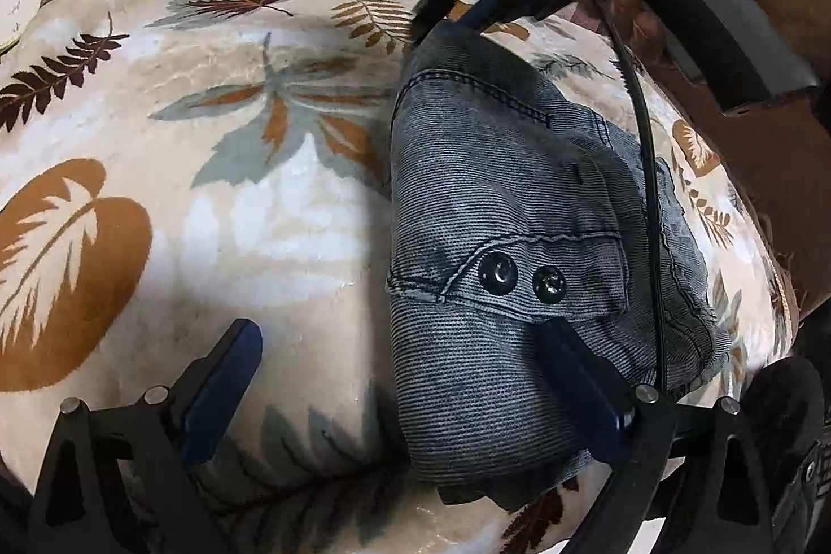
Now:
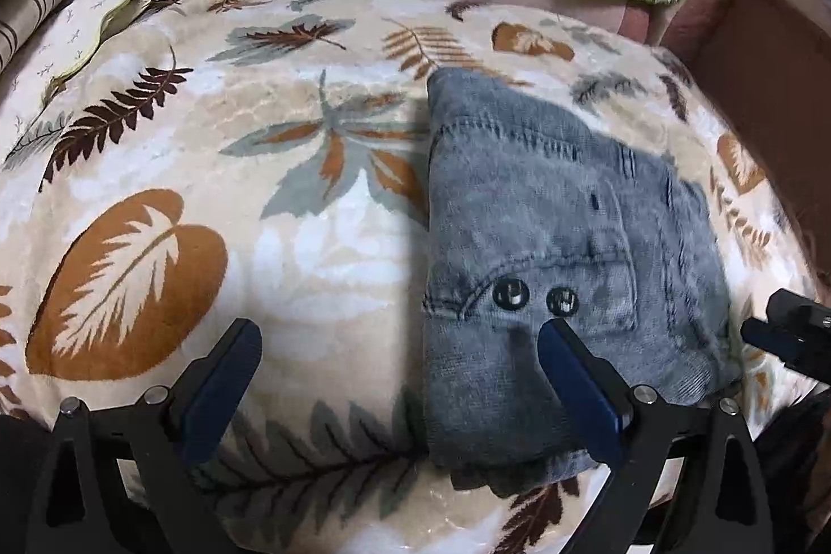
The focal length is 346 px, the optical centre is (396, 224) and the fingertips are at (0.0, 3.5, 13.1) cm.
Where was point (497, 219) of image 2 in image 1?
[477, 185]
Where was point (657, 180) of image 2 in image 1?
[633, 148]
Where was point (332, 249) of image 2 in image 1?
[277, 221]
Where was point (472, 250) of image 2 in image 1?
[452, 219]
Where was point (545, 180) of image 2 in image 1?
[524, 145]
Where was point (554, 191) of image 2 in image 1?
[534, 159]
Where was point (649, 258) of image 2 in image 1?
[635, 235]
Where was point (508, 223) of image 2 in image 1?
[489, 191]
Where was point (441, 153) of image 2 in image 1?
[407, 107]
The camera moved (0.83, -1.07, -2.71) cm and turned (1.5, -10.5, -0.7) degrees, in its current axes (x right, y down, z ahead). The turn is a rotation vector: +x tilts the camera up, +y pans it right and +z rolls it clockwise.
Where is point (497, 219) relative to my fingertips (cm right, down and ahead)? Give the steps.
Match in image 1: (477, 185)
Lens distortion: small
Without the rotation = (477, 185) rotated by (-1.5, 10.5, 0.7) degrees = (548, 193)
Parallax in x = 548 - 497 = 51 px
Pixels from centre = 548 - 396 = 152 px
Depth = (focal length * move right - pixels from centre * move ahead) / parallax = (346 * 0.83 - 152 * (-2.71)) / 51 = (287.18 - (-411.92)) / 51 = 699.1 / 51 = 13.7 cm
Right of the camera = (x - centre x) * depth / focal length = (497 - 396) * 13.7 / 346 = 4.0 cm
Down from the camera = (y - centre y) * depth / focal length = (219 - 224) * 13.7 / 346 = -0.2 cm
From the fingertips = (right, down, depth) - fingertips = (4.0, -0.2, 13.7) - (0.0, 3.5, 13.1) = (4.0, -3.7, 0.6) cm
Would closing now pinch that exact spot? no
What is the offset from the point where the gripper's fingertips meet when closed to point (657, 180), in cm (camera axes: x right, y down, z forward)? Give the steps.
Match in image 1: (633, 148)
Lens distortion: too large to triangulate
Estimated depth: about 18.5 cm
Right of the camera: about 17.7 cm
Down from the camera: about -2.9 cm
From the fingertips = (right, down, depth) - fingertips = (17.7, -2.9, 18.5) - (0.0, 3.5, 13.1) = (17.7, -6.4, 5.4) cm
Would closing now pinch that exact spot? no
